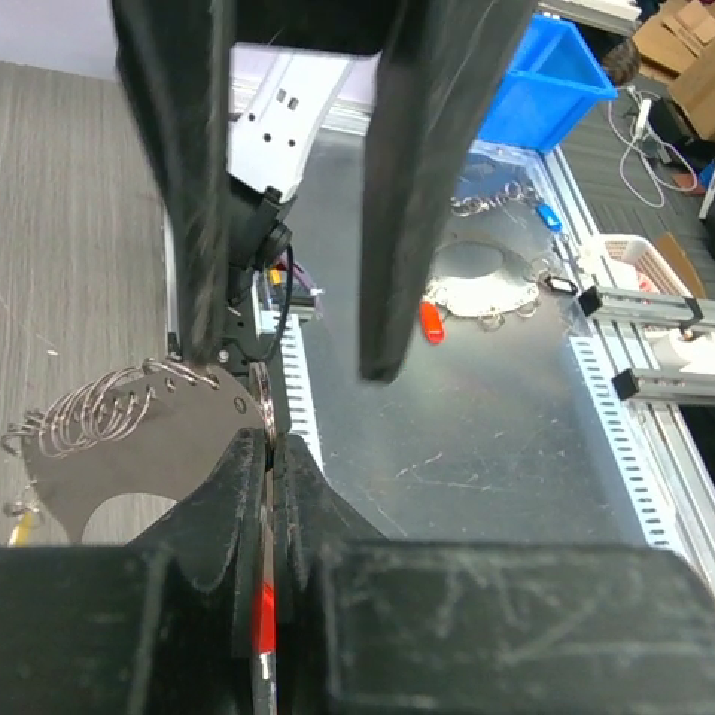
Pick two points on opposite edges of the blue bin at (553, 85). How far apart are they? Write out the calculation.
Actual span ≈ 16.4 cm
Edge pixels: (532, 147), (582, 39)
Span in the image = √((582 − 532)² + (147 − 39)²) = 119 px
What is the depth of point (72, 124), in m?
0.661
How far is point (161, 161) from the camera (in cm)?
10.4
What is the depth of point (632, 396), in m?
0.708
